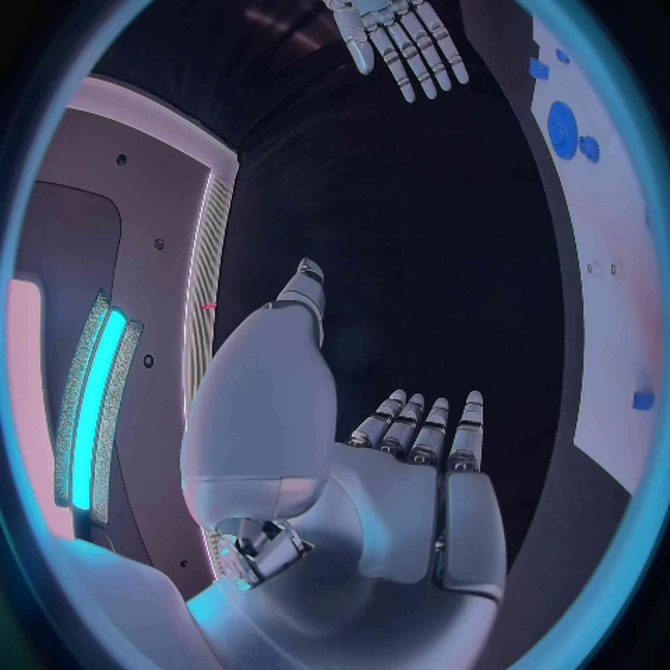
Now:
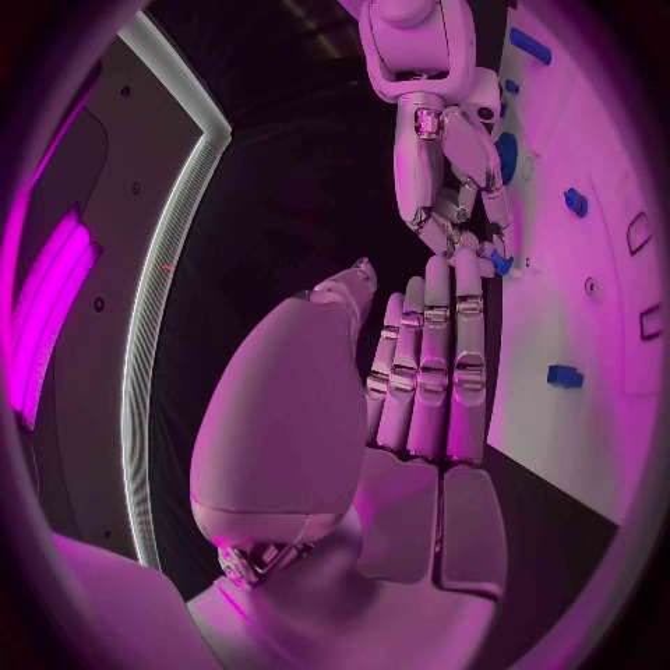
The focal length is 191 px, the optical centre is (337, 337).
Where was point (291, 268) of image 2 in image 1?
[334, 277]
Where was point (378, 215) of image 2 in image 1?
[413, 197]
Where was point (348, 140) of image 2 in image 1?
[359, 126]
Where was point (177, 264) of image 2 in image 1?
[217, 300]
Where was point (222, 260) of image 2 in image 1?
[261, 286]
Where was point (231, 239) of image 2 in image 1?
[264, 263]
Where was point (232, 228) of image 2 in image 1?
[263, 251]
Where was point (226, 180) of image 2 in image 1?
[245, 206]
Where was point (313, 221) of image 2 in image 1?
[346, 222]
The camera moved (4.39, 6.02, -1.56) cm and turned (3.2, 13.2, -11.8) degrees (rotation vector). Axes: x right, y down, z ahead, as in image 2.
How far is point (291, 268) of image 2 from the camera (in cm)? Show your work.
In image 1: (334, 277)
Lens distortion: too large to triangulate
Depth ≈ 76.4 cm
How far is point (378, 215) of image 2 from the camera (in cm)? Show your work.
In image 1: (413, 197)
Lens distortion: too large to triangulate
Depth ≈ 69.0 cm
